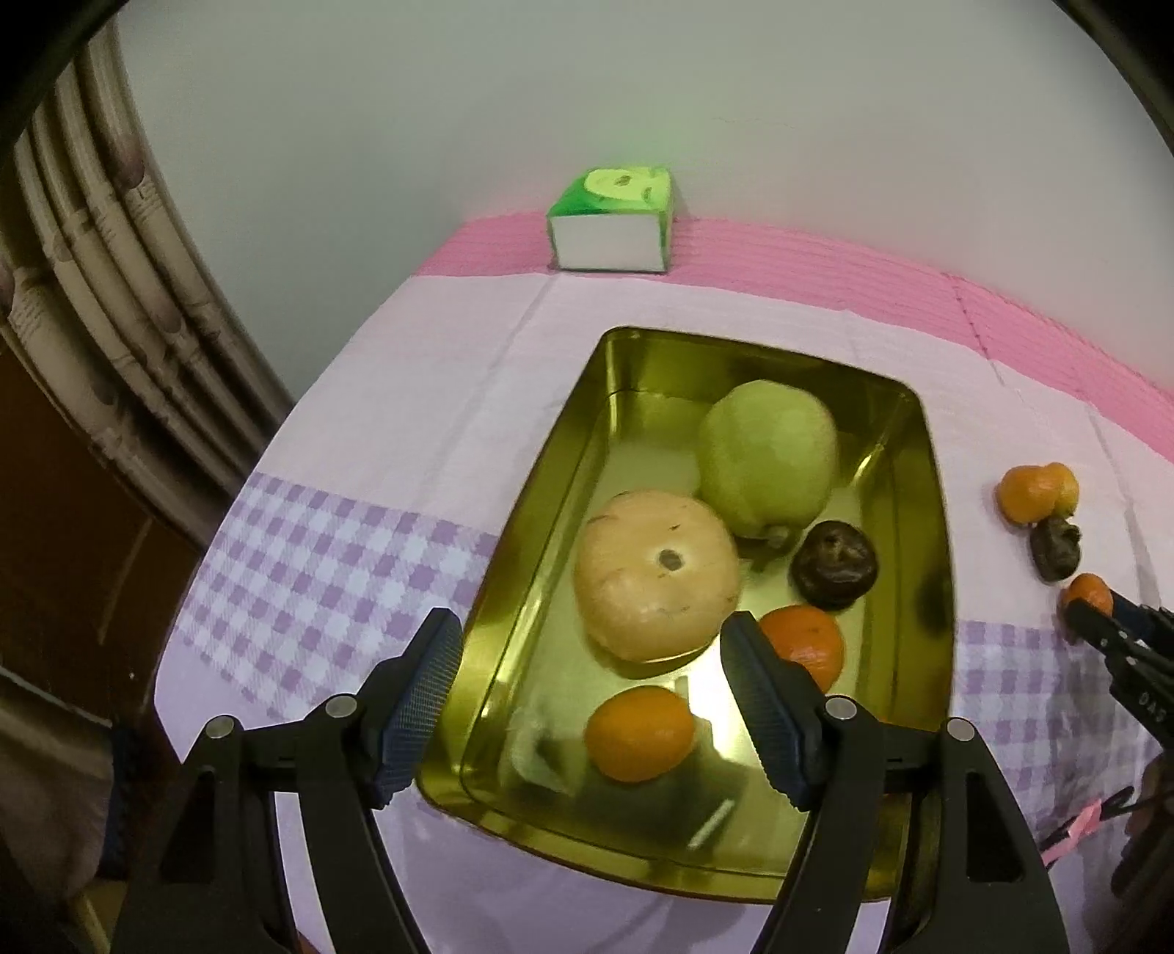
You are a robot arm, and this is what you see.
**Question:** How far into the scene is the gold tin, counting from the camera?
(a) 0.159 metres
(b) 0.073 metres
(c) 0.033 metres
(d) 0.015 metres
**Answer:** a

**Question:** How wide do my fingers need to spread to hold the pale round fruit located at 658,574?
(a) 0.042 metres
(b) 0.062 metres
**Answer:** b

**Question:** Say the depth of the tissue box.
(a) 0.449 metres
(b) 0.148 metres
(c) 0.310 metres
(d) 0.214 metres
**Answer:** c

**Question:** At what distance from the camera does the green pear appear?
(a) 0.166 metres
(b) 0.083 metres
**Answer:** a

